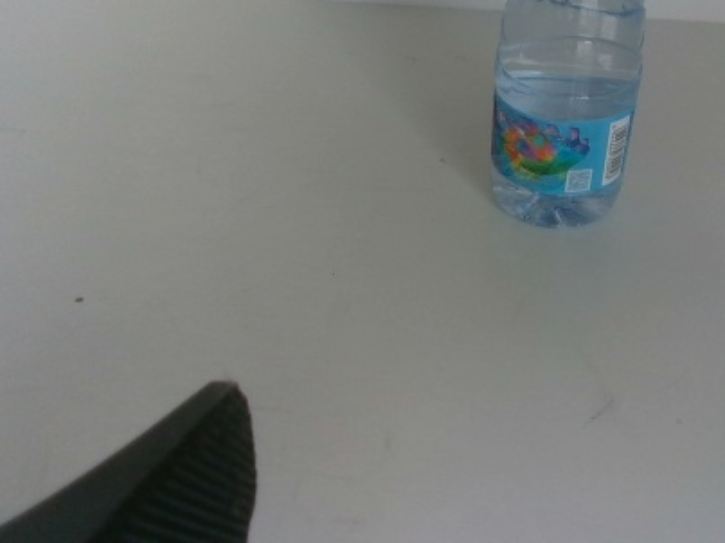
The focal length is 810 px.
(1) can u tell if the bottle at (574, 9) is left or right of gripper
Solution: Right.
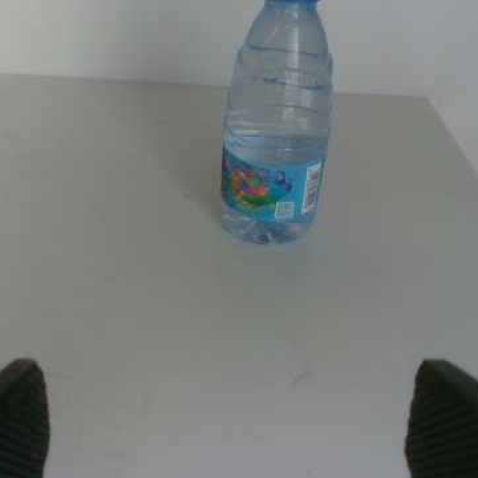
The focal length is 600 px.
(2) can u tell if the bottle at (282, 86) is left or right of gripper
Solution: Right.
